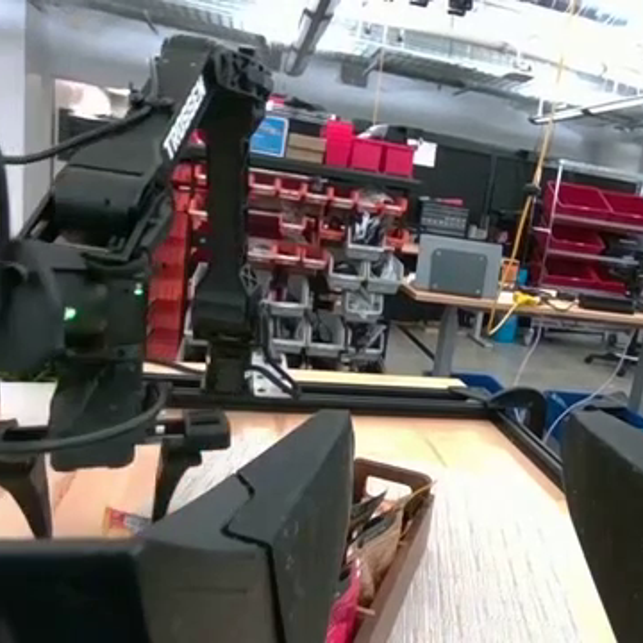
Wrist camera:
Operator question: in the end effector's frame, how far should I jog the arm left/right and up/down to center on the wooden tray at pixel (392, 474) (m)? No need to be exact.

Left: 0.02 m, down: 0.24 m

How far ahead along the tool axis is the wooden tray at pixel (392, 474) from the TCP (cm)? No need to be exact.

33 cm

